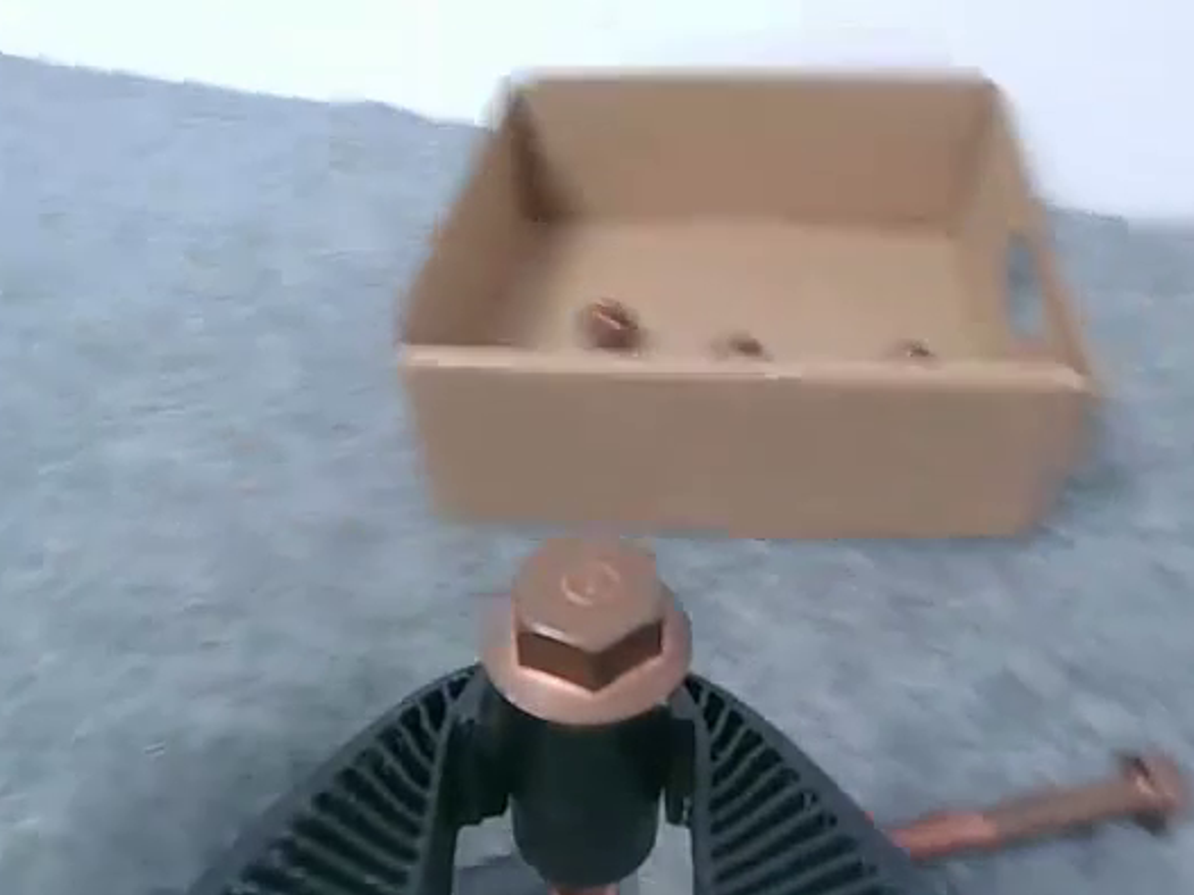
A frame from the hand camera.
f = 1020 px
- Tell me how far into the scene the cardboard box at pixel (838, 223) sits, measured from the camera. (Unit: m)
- 0.440 m
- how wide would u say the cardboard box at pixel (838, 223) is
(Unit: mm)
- 199 mm
